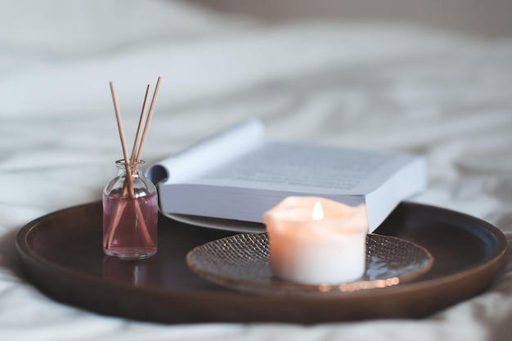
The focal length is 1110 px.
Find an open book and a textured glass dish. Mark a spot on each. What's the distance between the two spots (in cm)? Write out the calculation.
Open book: pixel (277, 176), depth ~ 95.6 cm
Textured glass dish: pixel (260, 280), depth ~ 75.1 cm
Difference across the image ~ 7.1 cm
Depth difference = 95.6 - 75.1 = 20.5 cm
Total distance = sqrt(difference across the image**2 + depth difference**2) = sqrt(7.1**2 + 20.5**2) = 21.7 cm
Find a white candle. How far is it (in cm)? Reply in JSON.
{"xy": [316, 240], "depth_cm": 74.8}
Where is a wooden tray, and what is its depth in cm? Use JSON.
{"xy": [203, 300], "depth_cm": 72.3}
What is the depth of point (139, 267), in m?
0.810
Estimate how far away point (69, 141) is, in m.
1.174
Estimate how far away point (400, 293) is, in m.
0.728
